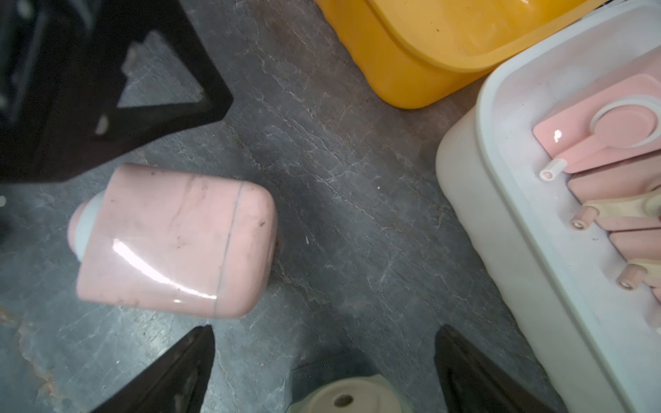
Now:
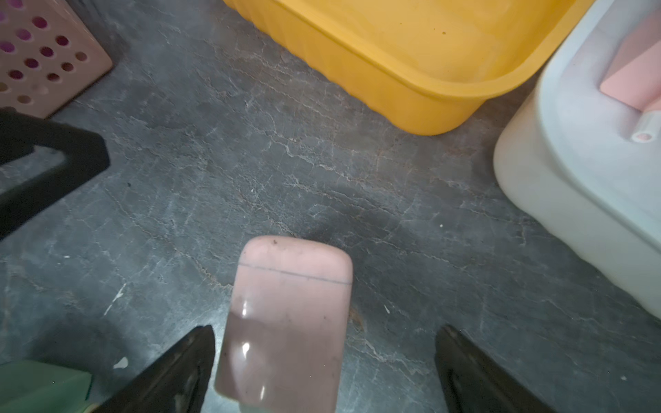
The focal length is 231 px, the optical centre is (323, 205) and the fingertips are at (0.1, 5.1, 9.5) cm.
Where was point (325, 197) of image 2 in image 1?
[285, 123]
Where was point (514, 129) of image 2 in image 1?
[458, 127]
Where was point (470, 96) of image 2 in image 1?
[434, 60]
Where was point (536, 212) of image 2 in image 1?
[455, 199]
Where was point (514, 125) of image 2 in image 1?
[460, 124]
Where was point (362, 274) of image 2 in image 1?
[295, 203]
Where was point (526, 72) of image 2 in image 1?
[483, 62]
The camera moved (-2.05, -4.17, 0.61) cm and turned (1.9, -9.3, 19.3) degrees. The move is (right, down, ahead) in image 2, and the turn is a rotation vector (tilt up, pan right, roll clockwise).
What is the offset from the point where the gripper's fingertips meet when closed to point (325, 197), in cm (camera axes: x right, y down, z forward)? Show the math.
Match in image 1: (285, 123)
Lens distortion: small, but non-square pixels can throw off triangulation
Depth by eye: about 18.9 cm
Right of the camera = (x - centre x) * depth / focal length = (325 - 323) * 18.9 / 231 = 0.2 cm
Down from the camera = (y - centre y) * depth / focal length = (197 - 205) * 18.9 / 231 = -0.7 cm
From the fingertips = (right, down, depth) - fingertips = (0.2, -0.7, 18.9) - (0.1, 5.1, 9.5) = (0.1, -5.8, 9.4) cm
Between the fingers? no
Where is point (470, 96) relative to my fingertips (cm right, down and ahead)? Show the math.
Match in image 1: (434, 60)
Lens distortion: small
With the camera's turn undone = (434, 60) rotated by (-1.9, 9.3, -19.3) degrees = (422, 24)
Shift in y = 24 - 96 = -72 px
Pixels from centre = 24 - 205 = -181 px
Depth = (focal length * move down - pixels from centre * move ahead) / shift = (231 * (-4.17) - (-181) * 0.61) / (-72) = (-963.27 - (-110.41)) / (-72) = -852.86 / (-72) = 11.8 cm
Right of the camera: about 7.5 cm
Down from the camera: about -5.2 cm
From the fingertips = (right, down, depth) - fingertips = (7.5, -5.2, 11.8) - (0.1, 5.1, 9.5) = (7.4, -10.3, 2.3) cm
Between the fingers? no
